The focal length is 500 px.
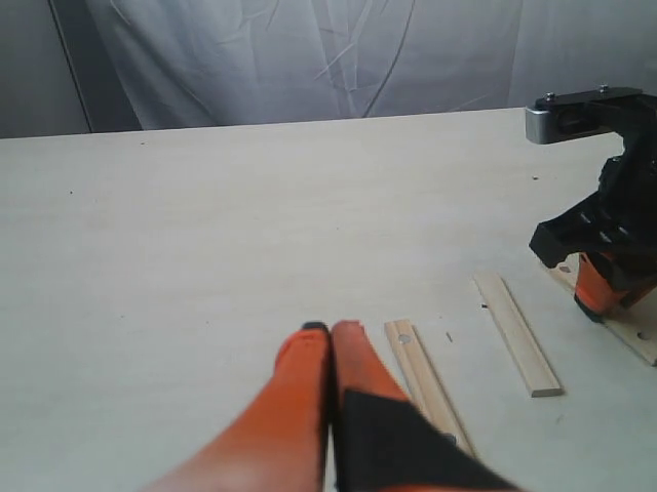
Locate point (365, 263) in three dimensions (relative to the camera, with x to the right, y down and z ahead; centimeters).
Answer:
(3.3, 3.4, 42.0)

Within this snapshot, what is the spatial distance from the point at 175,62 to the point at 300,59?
0.187 metres

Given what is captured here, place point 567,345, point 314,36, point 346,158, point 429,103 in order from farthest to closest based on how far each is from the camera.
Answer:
point 429,103, point 314,36, point 346,158, point 567,345

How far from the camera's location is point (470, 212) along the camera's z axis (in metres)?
0.479

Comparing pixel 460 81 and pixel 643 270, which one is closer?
pixel 643 270

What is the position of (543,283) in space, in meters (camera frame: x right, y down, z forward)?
(0.168, 0.047, 0.395)

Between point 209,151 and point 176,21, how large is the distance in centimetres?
24.9

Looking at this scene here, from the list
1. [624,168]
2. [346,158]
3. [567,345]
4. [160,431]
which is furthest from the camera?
[346,158]

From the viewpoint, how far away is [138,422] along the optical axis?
0.304 m

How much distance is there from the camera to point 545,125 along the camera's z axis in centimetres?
28.3

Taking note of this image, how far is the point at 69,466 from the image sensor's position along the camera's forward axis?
0.281m

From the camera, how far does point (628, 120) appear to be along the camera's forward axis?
26.8cm

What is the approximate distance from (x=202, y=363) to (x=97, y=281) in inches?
5.20

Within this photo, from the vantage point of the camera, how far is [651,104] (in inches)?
10.52

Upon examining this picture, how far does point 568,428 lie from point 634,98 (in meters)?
0.189

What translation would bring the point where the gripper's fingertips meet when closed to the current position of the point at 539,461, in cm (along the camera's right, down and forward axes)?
(11.4, 9.8, 15.9)

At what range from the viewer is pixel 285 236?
45.4cm

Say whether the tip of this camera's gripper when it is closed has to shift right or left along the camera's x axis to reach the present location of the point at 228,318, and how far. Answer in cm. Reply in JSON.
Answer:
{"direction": "left", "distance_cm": 7.4}

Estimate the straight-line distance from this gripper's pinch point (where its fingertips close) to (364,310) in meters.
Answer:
0.259

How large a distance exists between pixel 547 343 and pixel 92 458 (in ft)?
0.957

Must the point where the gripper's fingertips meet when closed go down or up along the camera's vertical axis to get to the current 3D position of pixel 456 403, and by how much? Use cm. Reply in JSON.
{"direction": "down", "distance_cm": 7.7}

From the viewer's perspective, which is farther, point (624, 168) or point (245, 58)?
point (245, 58)

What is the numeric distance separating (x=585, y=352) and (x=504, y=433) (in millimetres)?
91

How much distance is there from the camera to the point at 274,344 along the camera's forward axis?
1.148 ft

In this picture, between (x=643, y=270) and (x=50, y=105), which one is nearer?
(x=643, y=270)

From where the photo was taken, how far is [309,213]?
48.3 centimetres

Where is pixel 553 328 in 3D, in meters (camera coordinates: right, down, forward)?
(0.159, 0.074, 0.357)
